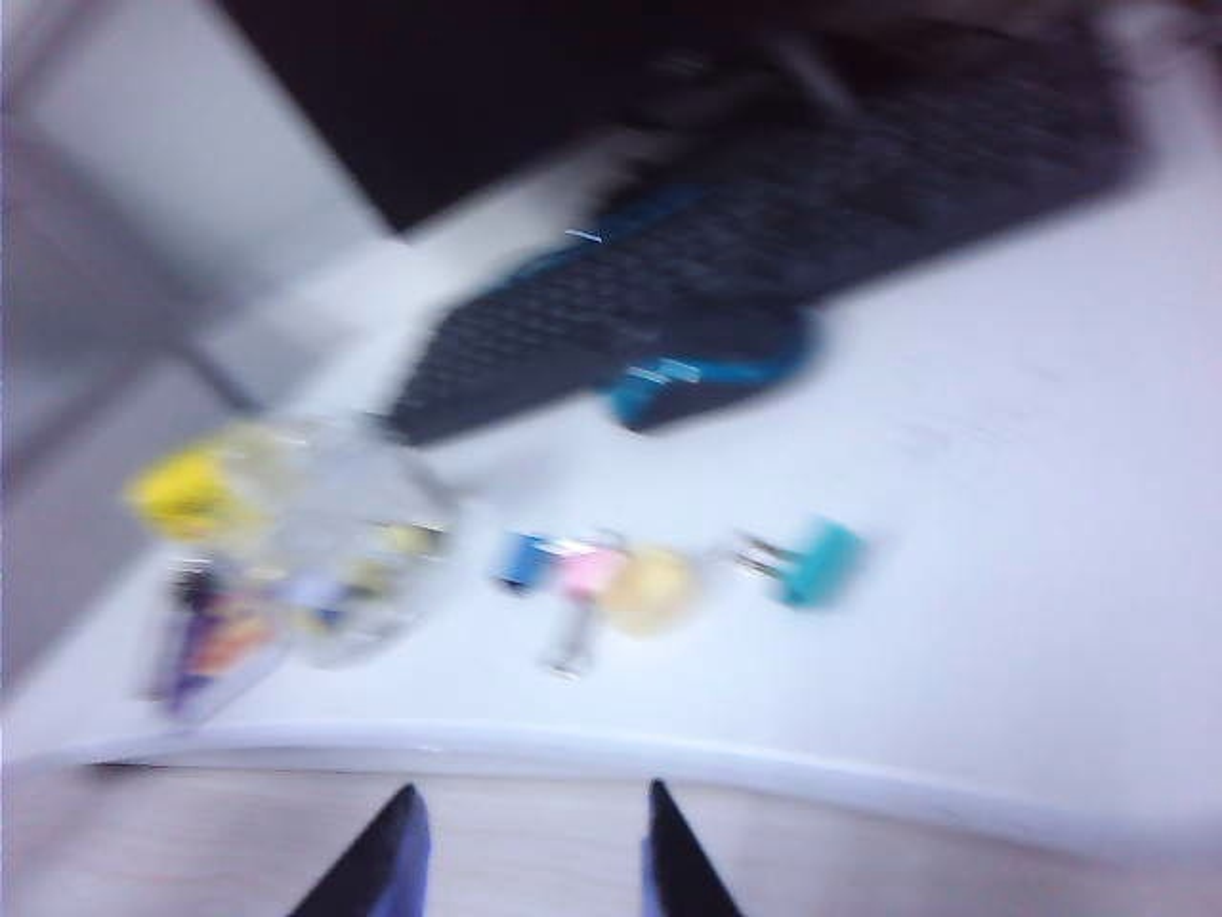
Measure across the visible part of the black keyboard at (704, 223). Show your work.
Physical span ≈ 41.2 cm
Edges: (439, 325), (1106, 69)
Span in pixels = √((1106 - 439)² + (325 - 69)²) = 714 px
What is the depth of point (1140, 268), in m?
0.29
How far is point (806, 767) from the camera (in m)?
0.21
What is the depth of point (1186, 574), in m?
0.20
